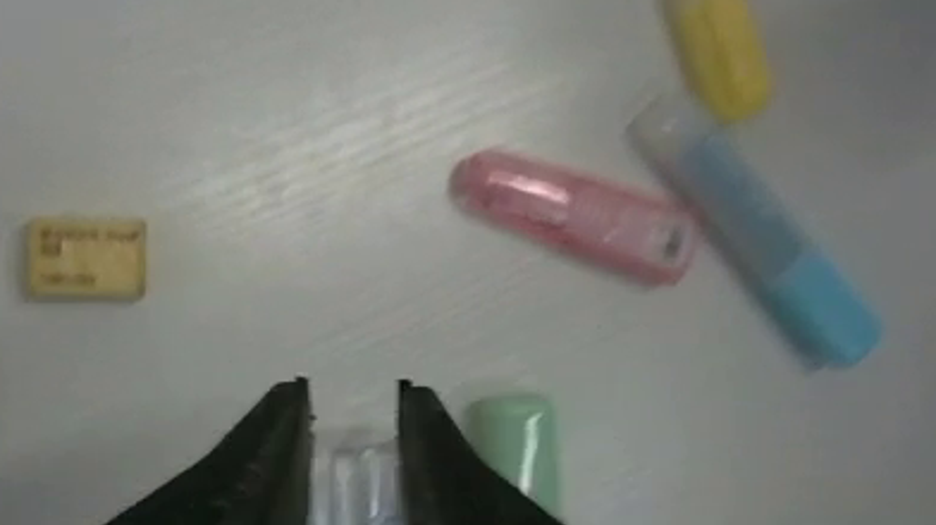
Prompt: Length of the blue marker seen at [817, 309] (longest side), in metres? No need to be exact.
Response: roughly 0.12 metres

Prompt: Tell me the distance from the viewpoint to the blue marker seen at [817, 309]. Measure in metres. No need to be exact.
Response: roughly 0.33 metres

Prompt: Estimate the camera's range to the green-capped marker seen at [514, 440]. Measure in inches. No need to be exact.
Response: roughly 12 inches

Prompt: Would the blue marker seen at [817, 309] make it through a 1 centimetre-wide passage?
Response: no

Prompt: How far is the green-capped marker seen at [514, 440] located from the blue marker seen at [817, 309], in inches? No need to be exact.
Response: roughly 5 inches

